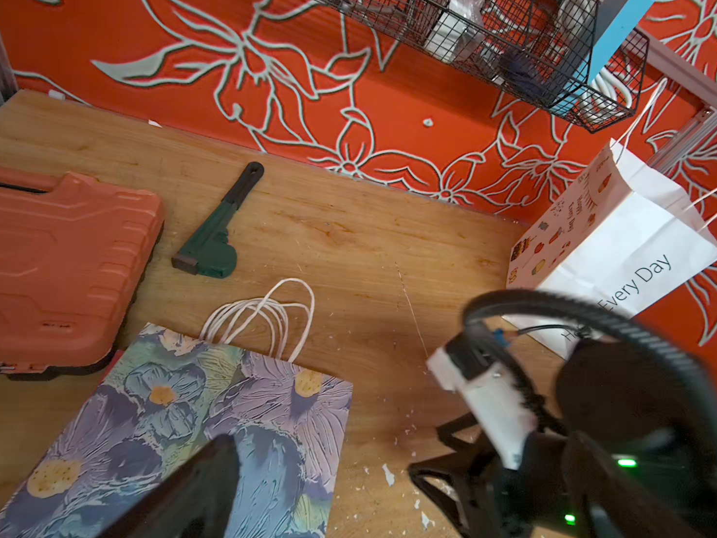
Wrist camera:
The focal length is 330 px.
Input: depth from camera for point 65,218
Output: 0.351 metres
Input: How far does the camera sit from point 544,132?
Output: 0.628 metres
Input: Estimate how far point 308,27 lies from point 663,45 in the physical scene.
Output: 0.612 metres
Input: Guess how far point 663,45 is from the lens.
Output: 0.509 metres
Input: Check which of point 343,205 and point 219,533 is farther from the camera.
Output: point 343,205
